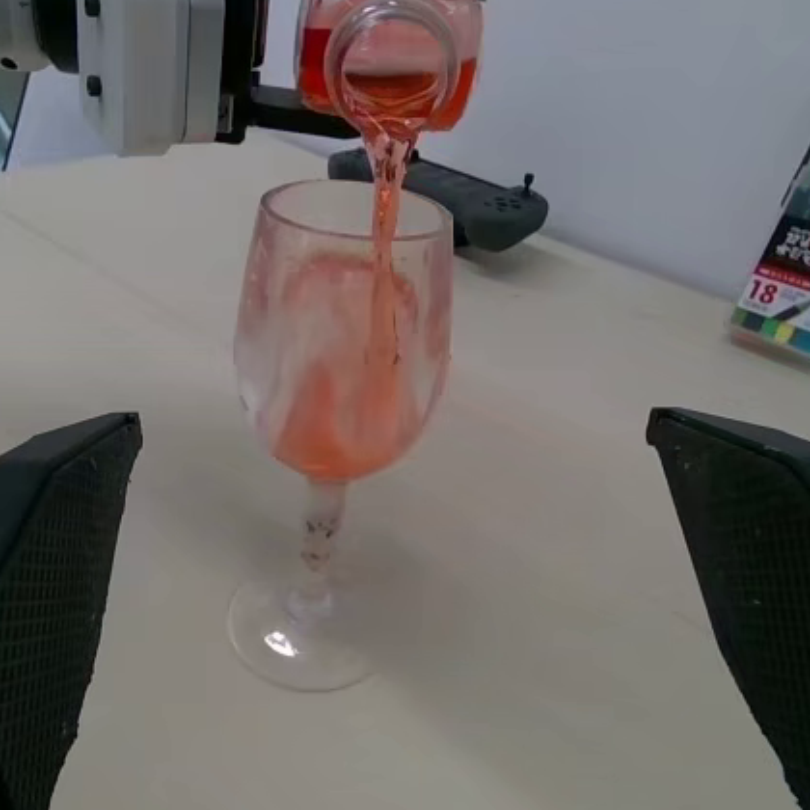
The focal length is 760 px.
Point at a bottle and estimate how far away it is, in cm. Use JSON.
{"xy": [388, 51], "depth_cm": 21.8}
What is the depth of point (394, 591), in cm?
31.5
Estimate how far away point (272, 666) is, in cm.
27.8
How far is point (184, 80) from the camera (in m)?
0.191
